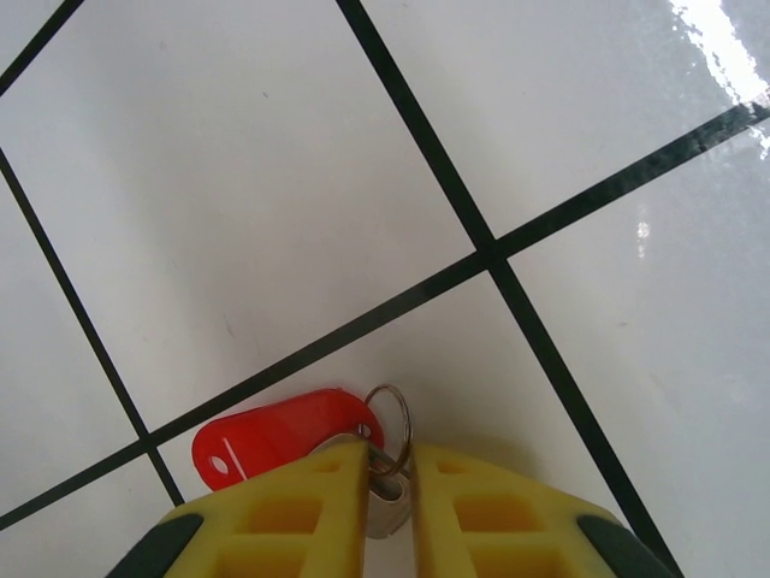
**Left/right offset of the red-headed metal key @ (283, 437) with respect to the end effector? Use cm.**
2.3 cm to the left, more or less.

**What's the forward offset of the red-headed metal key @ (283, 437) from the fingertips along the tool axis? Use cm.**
Roughly 0.9 cm.

